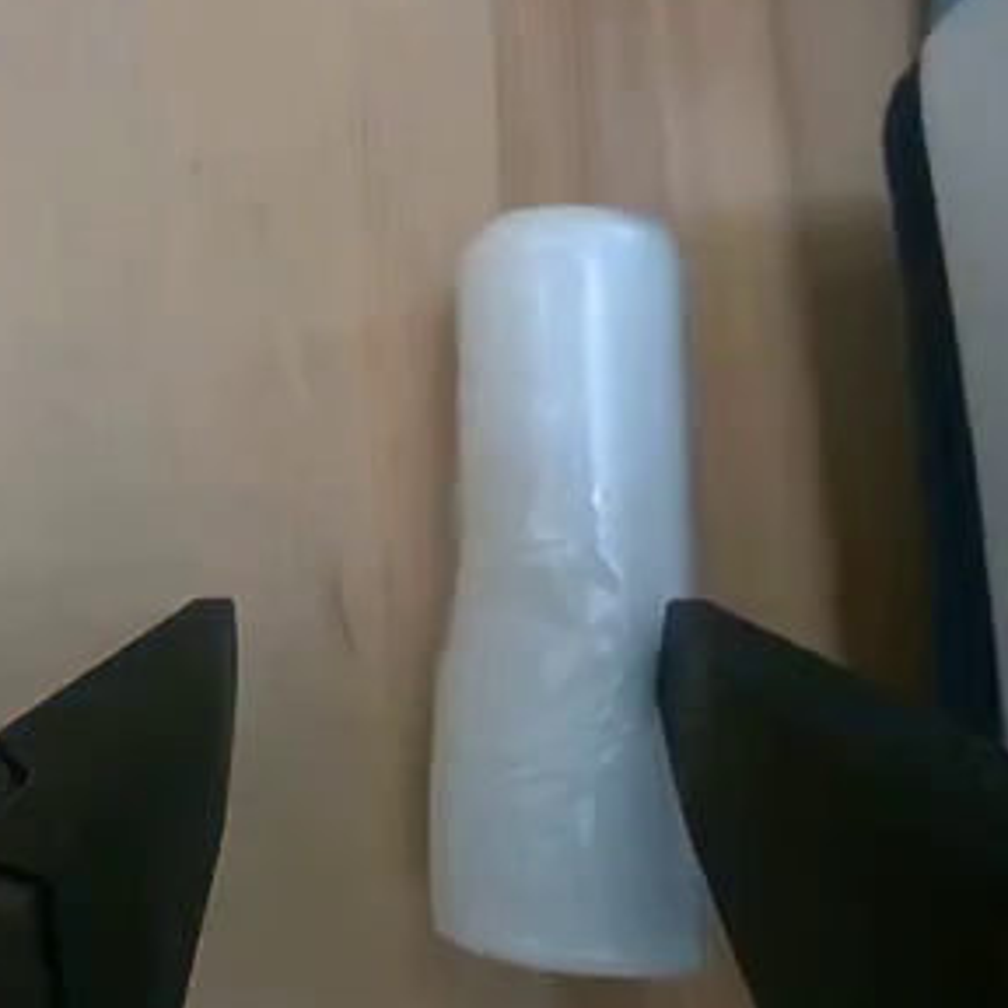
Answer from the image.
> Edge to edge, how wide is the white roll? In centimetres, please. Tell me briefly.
About 2.3 cm across.
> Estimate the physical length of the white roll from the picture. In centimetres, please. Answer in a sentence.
It comes to about 7.6 cm.
